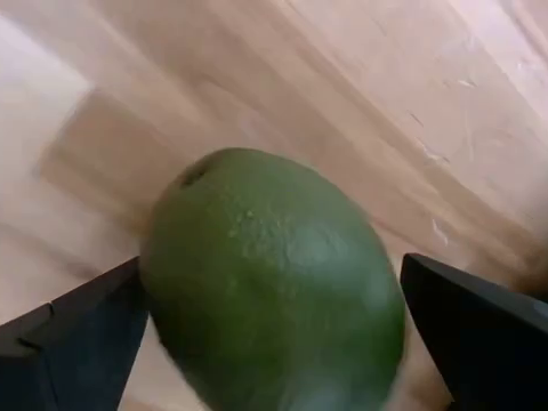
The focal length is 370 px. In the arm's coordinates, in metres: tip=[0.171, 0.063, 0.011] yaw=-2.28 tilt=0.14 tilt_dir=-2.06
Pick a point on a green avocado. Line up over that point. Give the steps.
Green avocado: at (270, 281)
Going straight down, the gripper lands at: (283, 268)
Error right in the picture ~ -0.010 m
Error up in the picture ~ 0.015 m, ignoring height (the point only appears below the landing spot because of the viewpoint)
Picture right, in the arm's axes = (cos(yaw), sin(yaw)) = (cos(-2.28), sin(-2.28)) = (-0.651, -0.759)
Picture up, in the arm's axes = (-sin(yaw), cos(yaw)) = (0.759, -0.651)
Move = error right * picture right + error up * picture up = -0.010 * (-0.651, -0.759) + 0.015 * (0.759, -0.651) = (0.018, -0.002) m
New position = tip + move = (0.171, 0.063) + (0.018, -0.002) = (0.189, 0.061) m
Distance to move = sqrt(0.018**2 + (-0.002)**2) = 0.018 m
Lined up before moving (within 0.02 m)? 0.018 < 0.02, so yes
